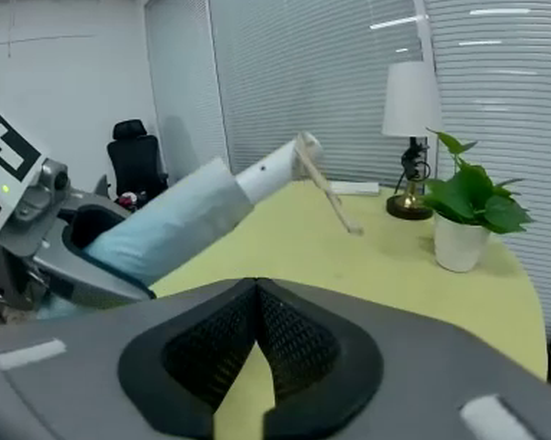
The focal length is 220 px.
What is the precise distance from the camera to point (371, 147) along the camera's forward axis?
0.75 meters

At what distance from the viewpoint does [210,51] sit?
3.316ft

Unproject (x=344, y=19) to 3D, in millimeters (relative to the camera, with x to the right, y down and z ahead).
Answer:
(277, -715, 568)

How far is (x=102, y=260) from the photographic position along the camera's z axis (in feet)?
0.46

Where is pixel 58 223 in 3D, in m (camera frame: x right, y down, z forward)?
(-0.162, 0.013, 0.123)

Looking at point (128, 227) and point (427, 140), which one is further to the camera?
point (427, 140)

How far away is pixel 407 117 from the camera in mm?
414

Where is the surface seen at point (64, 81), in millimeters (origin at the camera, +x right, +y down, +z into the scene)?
(-1909, -1127, 1158)

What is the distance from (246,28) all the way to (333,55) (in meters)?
0.52

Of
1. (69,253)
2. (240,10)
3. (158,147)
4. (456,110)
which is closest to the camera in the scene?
(69,253)

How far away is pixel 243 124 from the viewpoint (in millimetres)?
1104

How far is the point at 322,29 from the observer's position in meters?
0.63

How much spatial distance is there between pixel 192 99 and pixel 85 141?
121.0cm

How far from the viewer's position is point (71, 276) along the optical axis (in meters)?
0.11

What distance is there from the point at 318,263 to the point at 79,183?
2.28 meters

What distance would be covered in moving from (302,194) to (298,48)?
626mm

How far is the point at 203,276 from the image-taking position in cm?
40.3

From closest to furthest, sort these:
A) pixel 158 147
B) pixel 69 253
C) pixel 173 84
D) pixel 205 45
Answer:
pixel 69 253, pixel 205 45, pixel 173 84, pixel 158 147

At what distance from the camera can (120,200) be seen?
1.64 m

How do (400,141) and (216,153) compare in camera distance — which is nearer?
(400,141)

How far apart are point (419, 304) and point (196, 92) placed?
1571mm

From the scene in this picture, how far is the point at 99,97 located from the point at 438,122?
2.46 m

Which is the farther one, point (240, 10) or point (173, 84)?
point (173, 84)
